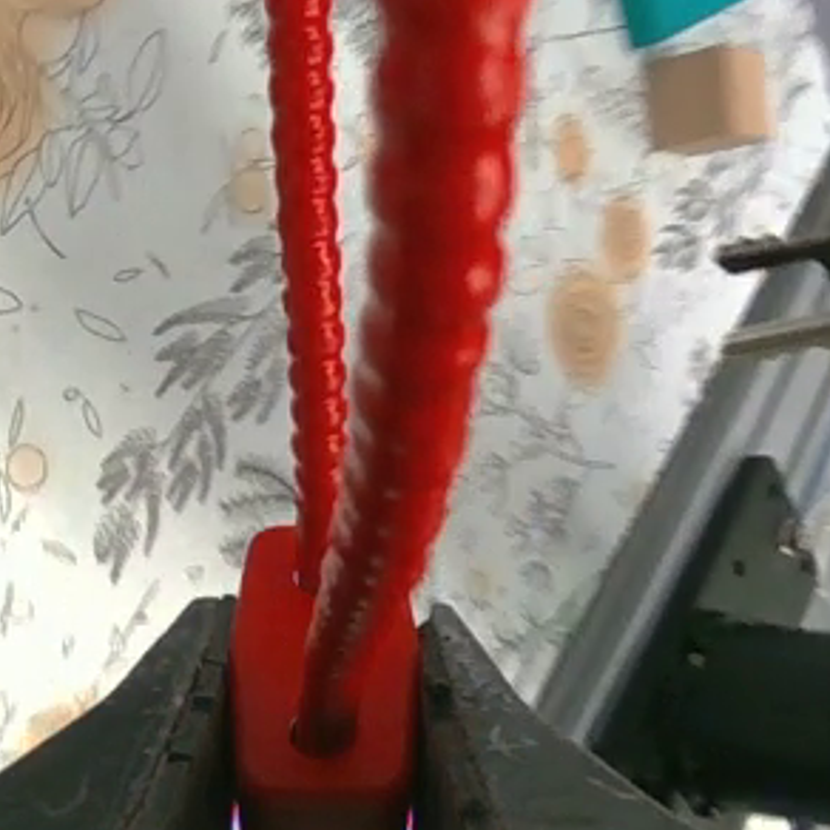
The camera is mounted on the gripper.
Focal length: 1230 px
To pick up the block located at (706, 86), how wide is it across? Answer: 0.041 metres.
